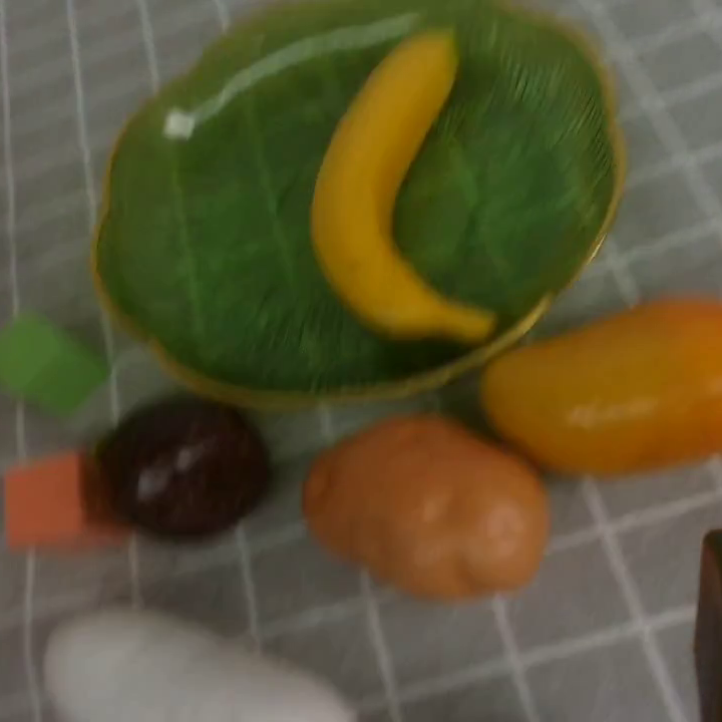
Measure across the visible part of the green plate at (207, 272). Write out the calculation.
Actual size ≈ 23.3 cm
Opposite edges: (105, 203), (616, 203)
Size in pixels = 616 − 105 = 511 px
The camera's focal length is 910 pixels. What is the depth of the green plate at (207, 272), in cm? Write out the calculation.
Depth = focal length × actual size / size in pixels = 910 × 23.3 / 511 = 41.5 cm
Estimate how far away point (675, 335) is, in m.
0.309
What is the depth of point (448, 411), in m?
0.371
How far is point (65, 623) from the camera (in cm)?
35.5
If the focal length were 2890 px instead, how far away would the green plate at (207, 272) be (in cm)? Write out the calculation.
Depth = focal length × actual size / size in pixels = 2890 × 23.3 / 511 = 131.8 cm
